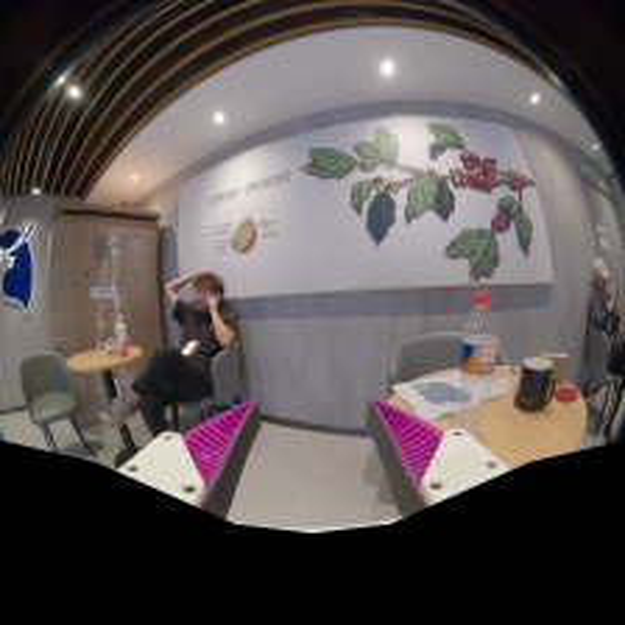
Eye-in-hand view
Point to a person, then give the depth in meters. 191,341, 1.6 meters
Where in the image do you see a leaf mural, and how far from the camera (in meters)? 419,185, 1.2 meters
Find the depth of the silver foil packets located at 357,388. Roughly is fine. not found
